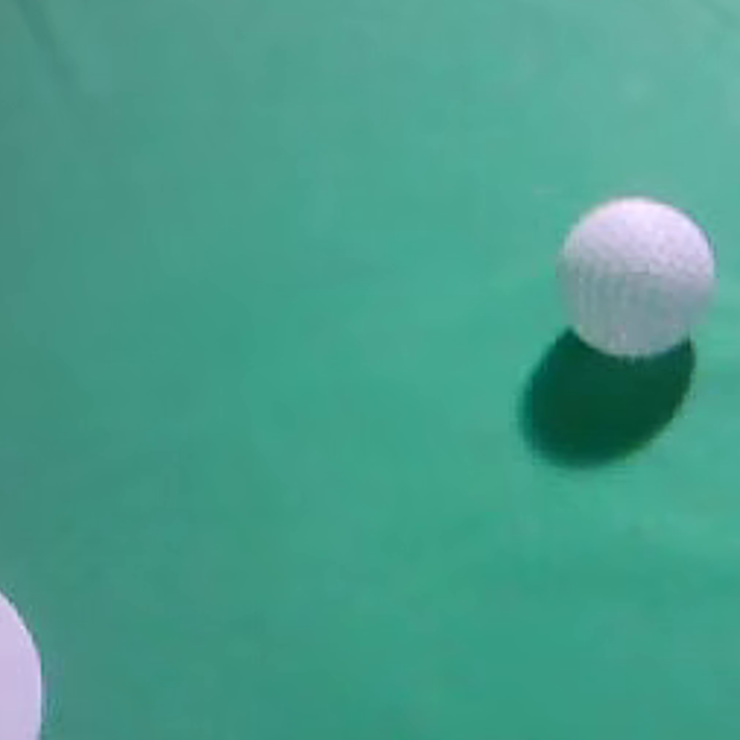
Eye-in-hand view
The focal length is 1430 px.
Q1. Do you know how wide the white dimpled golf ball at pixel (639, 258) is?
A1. 0.036 m

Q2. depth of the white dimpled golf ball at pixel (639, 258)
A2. 0.344 m

